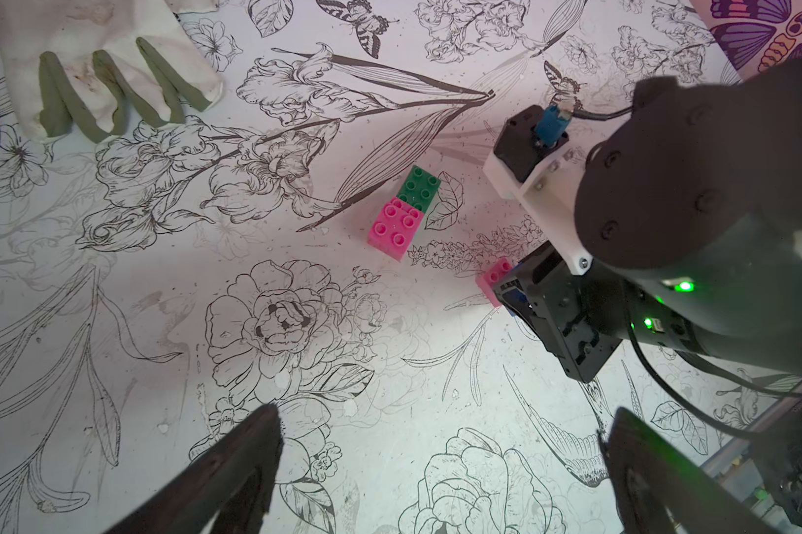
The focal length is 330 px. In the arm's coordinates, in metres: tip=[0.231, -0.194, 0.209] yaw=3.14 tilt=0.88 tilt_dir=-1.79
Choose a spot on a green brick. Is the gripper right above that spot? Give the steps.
Green brick: at (420, 186)
Where the gripper would land: (386, 396)
Gap right in the image ≈ 0.020 m
Gap up in the image ≈ 0.172 m
Image right, in the arm's axes = (cos(yaw), sin(yaw)) = (cos(3.14), sin(3.14)) = (-1.000, 0.002)
Image up, in the arm's axes = (-sin(yaw), cos(yaw)) = (-0.002, -1.000)
Move = gap right · image right + gap up · image up = 0.020 · (-1.000, 0.002) + 0.172 · (-0.002, -1.000) = (-0.020, -0.172) m
Goal = tip + move = (0.231, -0.194) + (-0.020, -0.172) = (0.211, -0.366) m
Distance to move = √((-0.020)² + (-0.172)²) = 0.173 m
Lined up (within 0.02 m)? 0.173 ≥ 0.02, so no
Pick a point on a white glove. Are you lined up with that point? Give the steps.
White glove: at (90, 41)
Where the gripper would land: (386, 396)
Gap right in the image ≈ -0.277 m
Gap up in the image ≈ 0.274 m
Image right, in the arm's axes = (cos(yaw), sin(yaw)) = (cos(3.14), sin(3.14)) = (-1.000, 0.002)
Image up, in the arm's axes = (-sin(yaw), cos(yaw)) = (-0.002, -1.000)
Move = gap right · image right + gap up · image up = -0.277 · (-1.000, 0.002) + 0.274 · (-0.002, -1.000) = (0.276, -0.275) m
Goal = tip + move = (0.231, -0.194) + (0.276, -0.275) = (0.507, -0.469) m
Distance to move = √(0.276² + (-0.275)²) = 0.390 m
Lined up (within 0.02 m)? 0.390 ≥ 0.02, so no
